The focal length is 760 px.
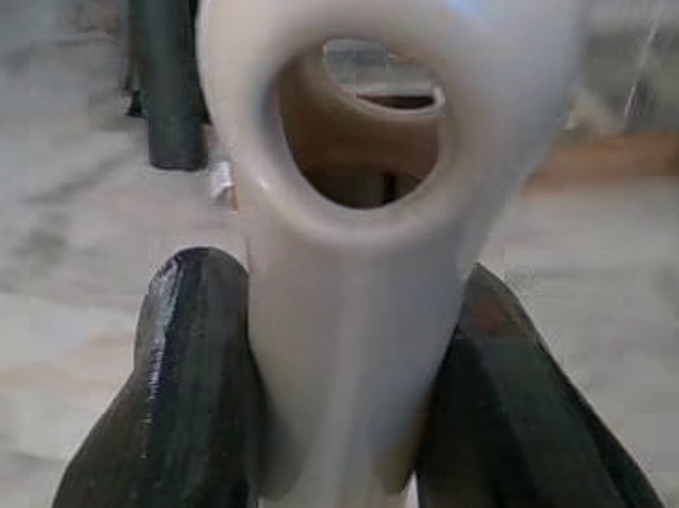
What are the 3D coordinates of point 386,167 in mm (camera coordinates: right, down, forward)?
(4, -8, 68)

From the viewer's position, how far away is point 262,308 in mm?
72

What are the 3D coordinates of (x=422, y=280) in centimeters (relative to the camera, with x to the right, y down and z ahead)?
(0.7, 0.2, 6.7)

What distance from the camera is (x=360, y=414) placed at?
0.078 m

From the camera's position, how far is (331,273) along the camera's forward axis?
0.065 metres

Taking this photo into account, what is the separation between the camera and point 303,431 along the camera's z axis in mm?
77

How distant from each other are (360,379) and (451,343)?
0.014 metres

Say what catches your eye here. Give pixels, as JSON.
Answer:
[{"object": "white grip", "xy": [370, 99]}]

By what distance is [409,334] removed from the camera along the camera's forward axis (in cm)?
7.2

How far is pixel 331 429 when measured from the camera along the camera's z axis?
0.256 feet

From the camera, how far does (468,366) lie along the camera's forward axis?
0.080 meters

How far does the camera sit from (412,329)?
7.1 centimetres
